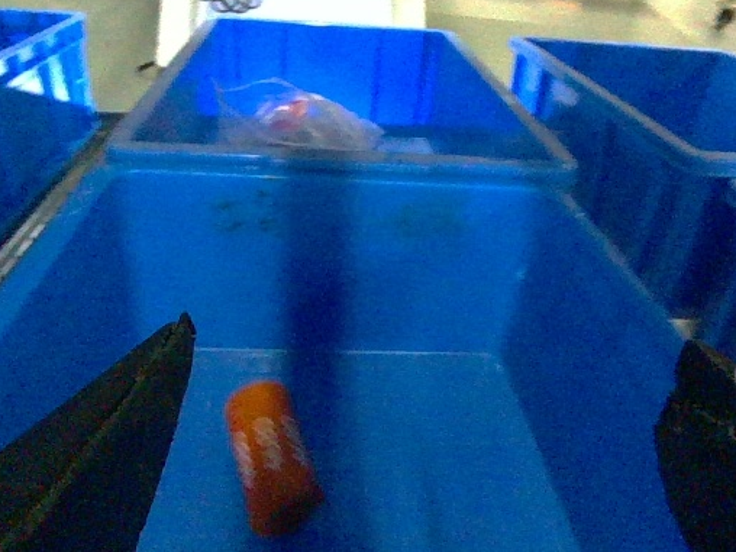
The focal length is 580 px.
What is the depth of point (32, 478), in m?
0.066
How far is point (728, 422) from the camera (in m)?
0.082
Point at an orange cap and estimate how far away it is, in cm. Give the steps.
Position in the image: (271, 457)
Opposite edges: (238, 465), (304, 449)
Size in the image = √((304 − 238)² + (465 − 449)²) = 68 px
True size ≈ 3.9 cm
Depth = focal length × true size / size in the image = 580 × 3.9 / 68 = 33.3 cm
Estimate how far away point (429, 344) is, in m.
0.472
